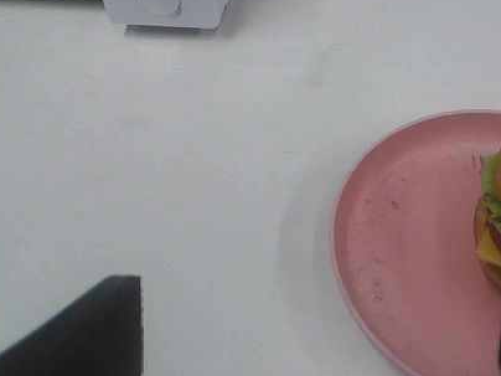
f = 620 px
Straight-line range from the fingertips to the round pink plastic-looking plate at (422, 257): 280 mm.
